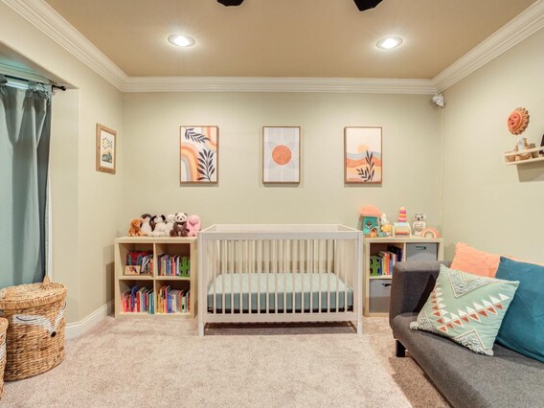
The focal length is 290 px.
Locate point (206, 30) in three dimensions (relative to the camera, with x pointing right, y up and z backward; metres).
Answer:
(-0.49, 1.30, -2.17)

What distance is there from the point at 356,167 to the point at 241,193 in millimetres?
1258

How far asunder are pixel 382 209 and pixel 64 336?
3.05 meters

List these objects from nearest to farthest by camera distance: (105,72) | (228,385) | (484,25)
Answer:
(228,385) → (484,25) → (105,72)

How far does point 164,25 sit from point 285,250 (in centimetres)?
194

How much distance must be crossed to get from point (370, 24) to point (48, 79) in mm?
2431

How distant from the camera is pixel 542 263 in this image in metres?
1.83

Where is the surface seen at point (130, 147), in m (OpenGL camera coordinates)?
(-1.51, 0.60, -3.07)

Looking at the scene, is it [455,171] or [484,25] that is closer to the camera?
[484,25]

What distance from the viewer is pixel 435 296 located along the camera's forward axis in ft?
5.66

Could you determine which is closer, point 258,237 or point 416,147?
point 258,237

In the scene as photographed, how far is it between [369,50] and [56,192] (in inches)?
111

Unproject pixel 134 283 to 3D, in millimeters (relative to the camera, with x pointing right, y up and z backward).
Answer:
(-1414, -823, -2968)

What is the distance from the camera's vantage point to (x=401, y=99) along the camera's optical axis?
10.3ft

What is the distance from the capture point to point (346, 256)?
2556 mm

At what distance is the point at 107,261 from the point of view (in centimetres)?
279

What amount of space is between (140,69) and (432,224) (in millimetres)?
3400

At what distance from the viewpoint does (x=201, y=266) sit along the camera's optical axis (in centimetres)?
235

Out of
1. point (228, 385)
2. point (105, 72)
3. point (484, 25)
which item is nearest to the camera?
point (228, 385)

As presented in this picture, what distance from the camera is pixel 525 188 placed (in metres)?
2.07

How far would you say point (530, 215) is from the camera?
2022mm

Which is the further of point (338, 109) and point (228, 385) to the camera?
point (338, 109)

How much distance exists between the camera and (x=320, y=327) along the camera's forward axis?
8.43 ft
